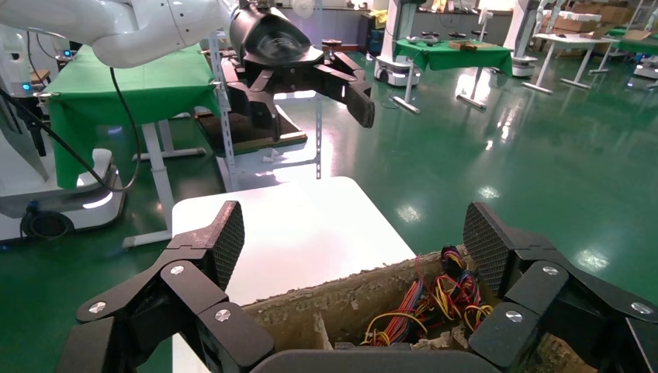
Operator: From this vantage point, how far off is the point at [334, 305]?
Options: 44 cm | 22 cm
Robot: 44 cm
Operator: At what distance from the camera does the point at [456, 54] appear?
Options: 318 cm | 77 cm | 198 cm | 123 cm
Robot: 318 cm
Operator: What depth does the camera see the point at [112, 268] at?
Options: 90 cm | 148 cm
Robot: 148 cm
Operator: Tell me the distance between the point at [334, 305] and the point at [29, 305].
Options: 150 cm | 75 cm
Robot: 150 cm
